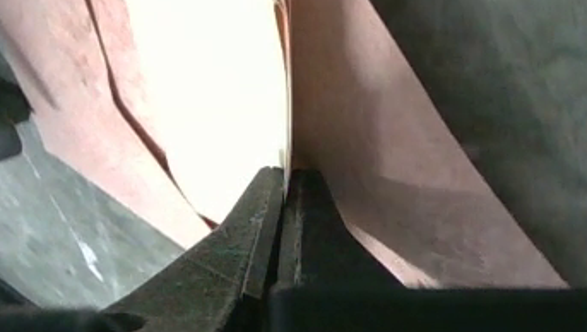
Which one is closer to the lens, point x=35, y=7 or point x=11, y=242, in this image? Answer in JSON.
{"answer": "point x=35, y=7"}
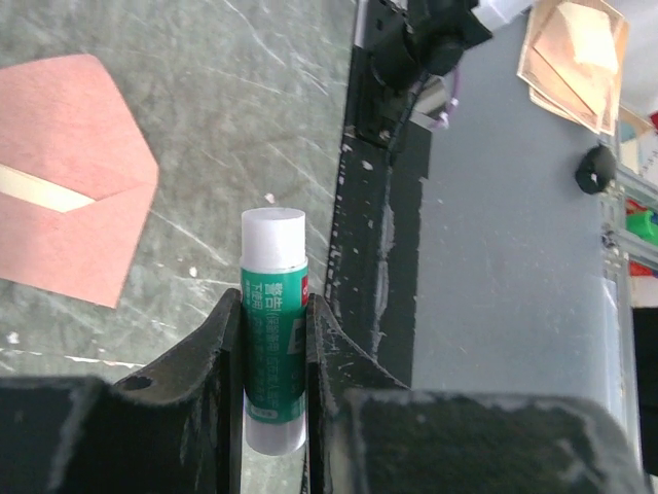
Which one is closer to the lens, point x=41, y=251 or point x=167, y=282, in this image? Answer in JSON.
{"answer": "point x=41, y=251"}
